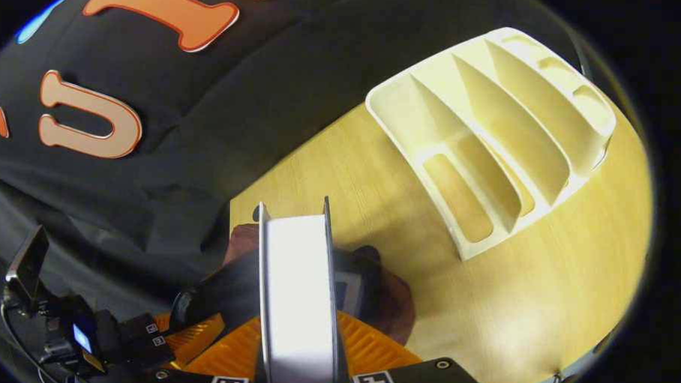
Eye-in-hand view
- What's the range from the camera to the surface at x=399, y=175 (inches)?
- It's 17.9 in away.
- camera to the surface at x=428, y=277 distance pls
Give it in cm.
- The camera is 34.5 cm from the surface at x=428, y=277.
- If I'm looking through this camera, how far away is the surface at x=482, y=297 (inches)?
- Approximately 11.1 in.
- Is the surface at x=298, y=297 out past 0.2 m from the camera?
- No.
